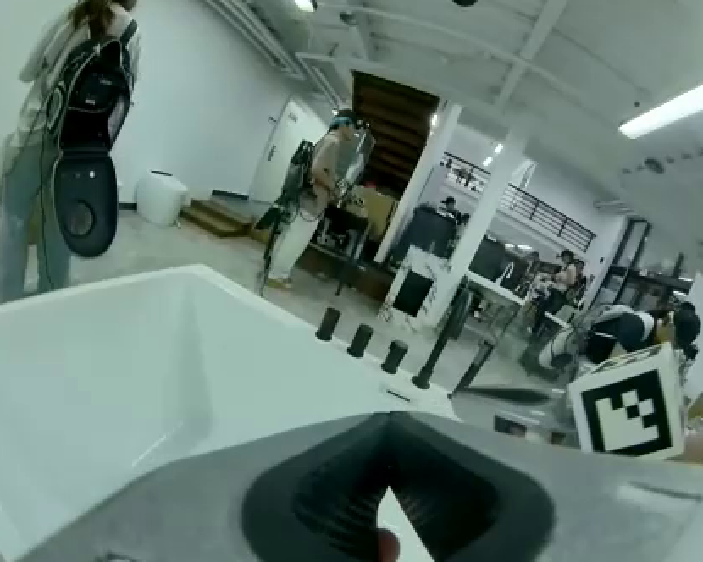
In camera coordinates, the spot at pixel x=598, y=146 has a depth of 1990 millimeters.
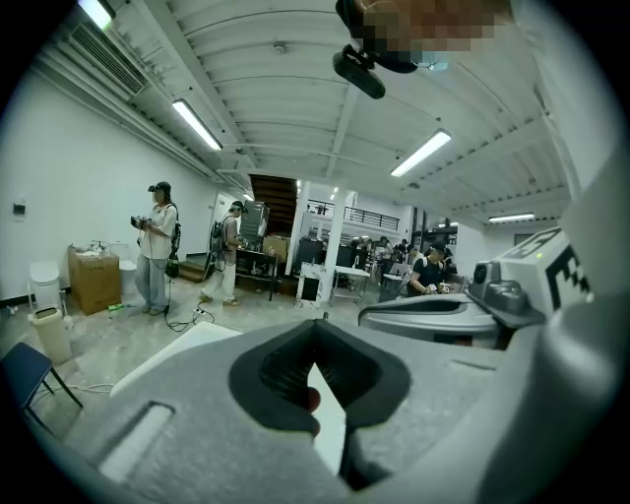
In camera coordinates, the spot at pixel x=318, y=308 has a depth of 2717 millimeters.
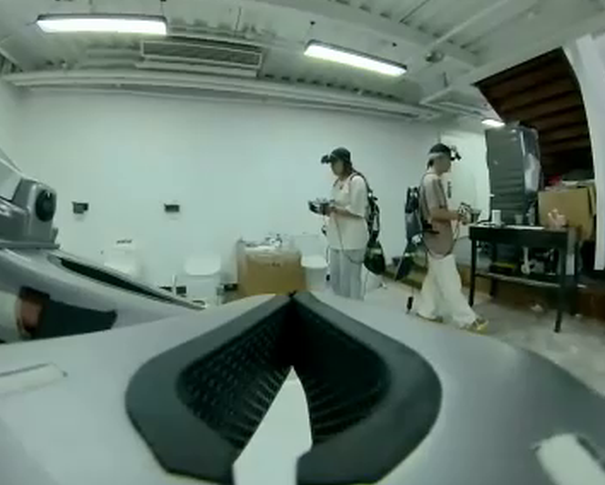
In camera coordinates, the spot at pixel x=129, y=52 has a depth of 1979 millimeters.
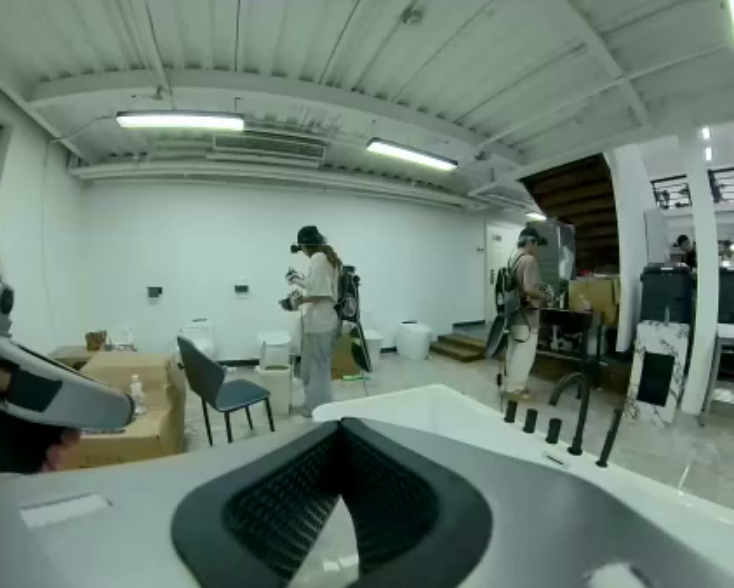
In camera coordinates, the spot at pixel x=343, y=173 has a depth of 3398 millimeters.
